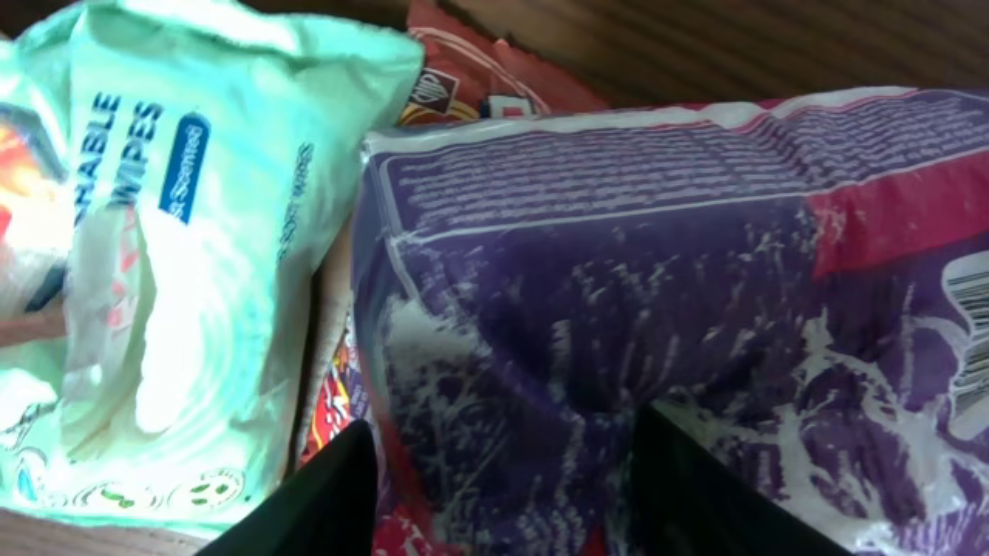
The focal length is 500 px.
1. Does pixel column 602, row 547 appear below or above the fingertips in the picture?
below
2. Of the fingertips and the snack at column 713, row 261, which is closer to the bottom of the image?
the fingertips
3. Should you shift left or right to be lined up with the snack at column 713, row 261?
right
